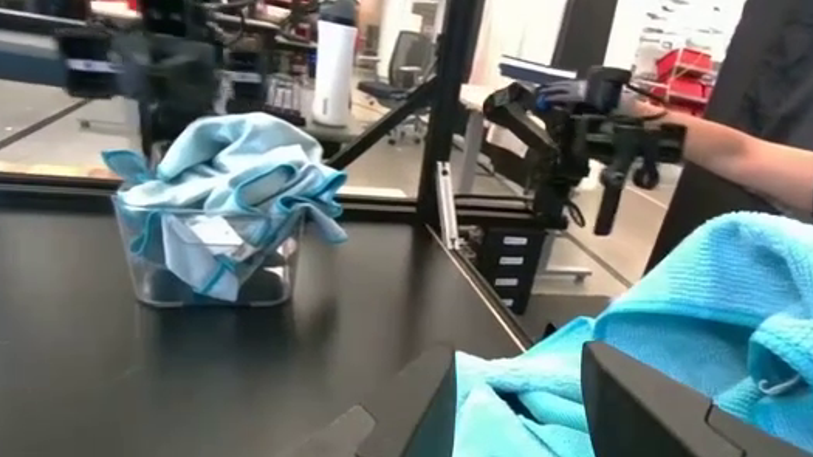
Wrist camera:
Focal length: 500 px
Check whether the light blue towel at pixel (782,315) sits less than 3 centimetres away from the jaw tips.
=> no
